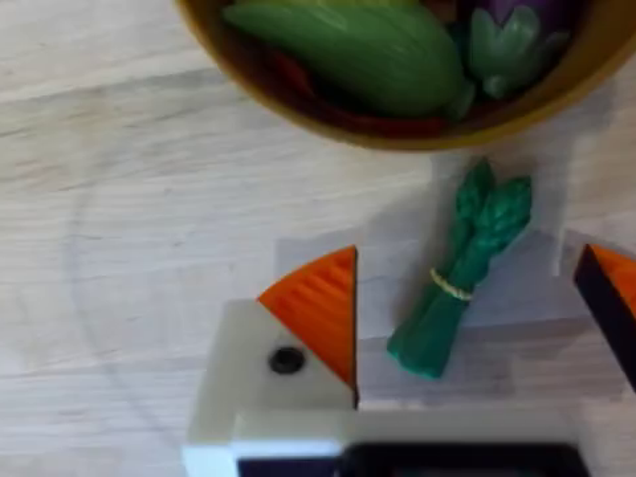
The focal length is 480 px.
Q1. What's the camera's distance to the vegetable at (457, 270)?
A: 12.3 cm
B: 19.7 cm
A1. B

Q2. What's the camera's distance to the spot at pixel (256, 78)?
A: 7.5 cm
B: 13.8 cm
A2. B

Q3. What's the camera's distance to the spot at pixel (423, 304)?
A: 8.2 cm
B: 33.4 cm
C: 20.9 cm
D: 13.1 cm
A3. C

